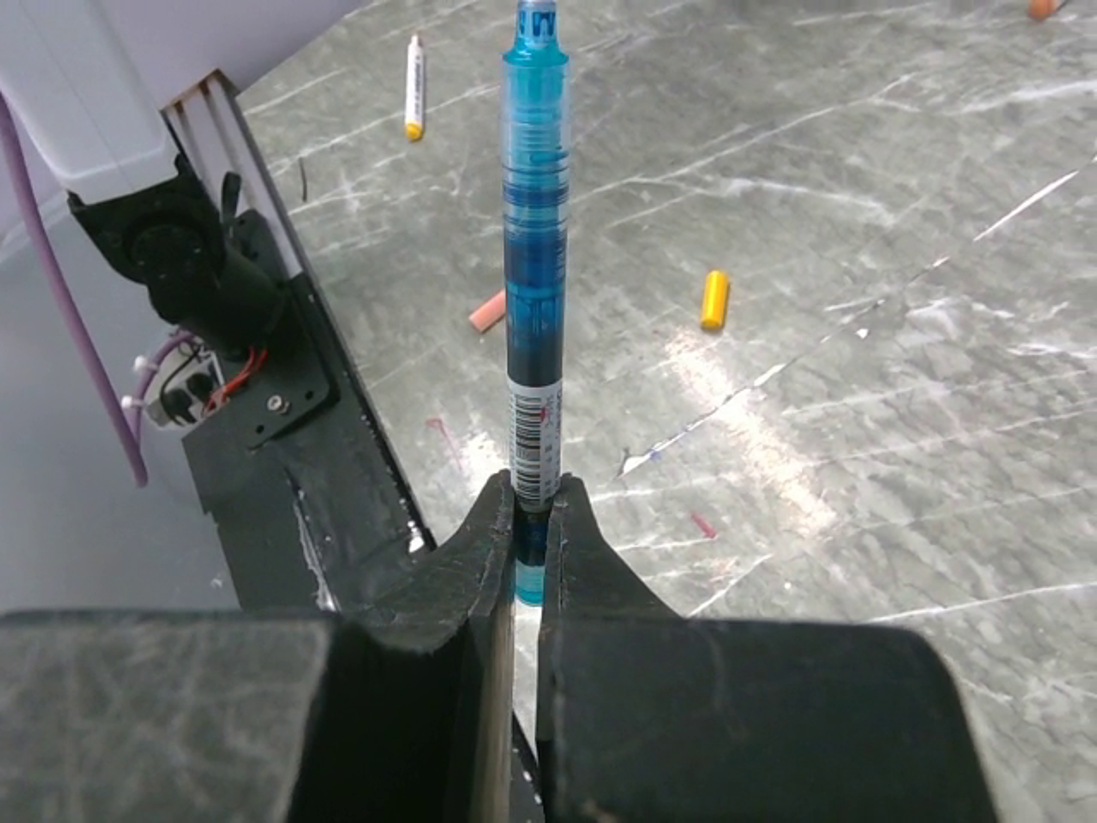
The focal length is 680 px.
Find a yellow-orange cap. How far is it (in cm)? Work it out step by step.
Position in the image: (717, 283)
Edges: (710, 330), (719, 271)
Apparent span = sqrt((719 - 710)**2 + (330 - 271)**2) = 60 px
Real span ~ 3.4 cm
Depth = focal length * real span / apparent span = 680 * 3.4 / 60 = 38.5 cm
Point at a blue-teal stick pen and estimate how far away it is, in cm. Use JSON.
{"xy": [535, 67], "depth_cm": 8.6}
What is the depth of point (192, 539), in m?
0.430
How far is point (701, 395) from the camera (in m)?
0.364
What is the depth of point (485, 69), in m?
0.513
